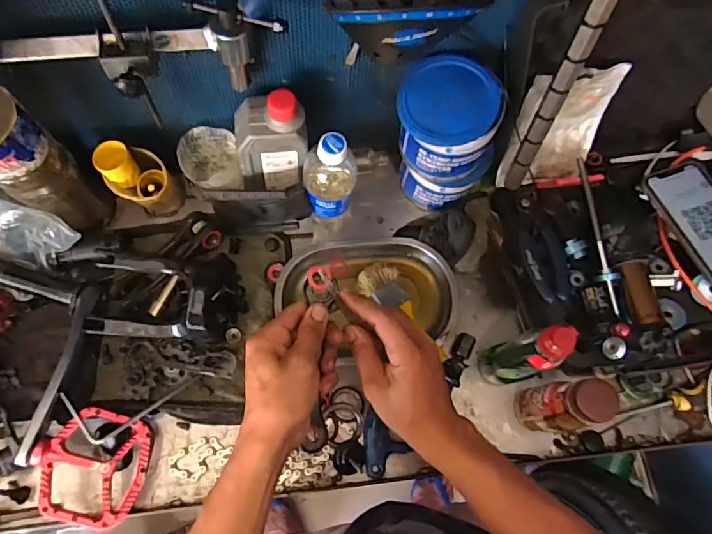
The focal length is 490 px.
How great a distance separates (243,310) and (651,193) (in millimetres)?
518

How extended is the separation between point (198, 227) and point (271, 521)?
97.3cm

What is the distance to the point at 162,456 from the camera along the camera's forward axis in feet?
1.829

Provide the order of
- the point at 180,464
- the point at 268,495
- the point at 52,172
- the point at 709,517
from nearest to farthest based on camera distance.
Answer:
the point at 268,495, the point at 52,172, the point at 180,464, the point at 709,517

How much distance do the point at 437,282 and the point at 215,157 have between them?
330mm

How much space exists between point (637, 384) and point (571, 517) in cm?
25.0

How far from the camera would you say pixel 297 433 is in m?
0.417

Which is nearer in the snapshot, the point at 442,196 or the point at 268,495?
the point at 268,495

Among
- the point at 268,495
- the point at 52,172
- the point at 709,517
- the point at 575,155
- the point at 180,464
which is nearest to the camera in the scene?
the point at 268,495

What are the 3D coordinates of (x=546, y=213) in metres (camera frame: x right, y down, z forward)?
(0.241, -0.068, 0.635)

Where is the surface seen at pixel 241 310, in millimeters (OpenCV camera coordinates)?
(-145, 55, 613)

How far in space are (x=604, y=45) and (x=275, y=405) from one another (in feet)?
1.535

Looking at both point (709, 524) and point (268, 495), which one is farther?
point (709, 524)

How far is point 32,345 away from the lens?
0.587 metres

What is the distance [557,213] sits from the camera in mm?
641

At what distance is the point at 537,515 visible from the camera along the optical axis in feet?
1.334

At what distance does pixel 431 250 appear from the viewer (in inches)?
24.50

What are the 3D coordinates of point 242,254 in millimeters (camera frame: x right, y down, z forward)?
(-148, -16, 635)

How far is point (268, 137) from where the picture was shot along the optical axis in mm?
522

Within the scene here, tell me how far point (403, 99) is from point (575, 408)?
348 millimetres

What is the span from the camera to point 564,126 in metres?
0.592

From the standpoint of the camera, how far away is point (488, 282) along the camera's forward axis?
2.095ft

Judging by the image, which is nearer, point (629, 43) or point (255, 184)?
point (629, 43)
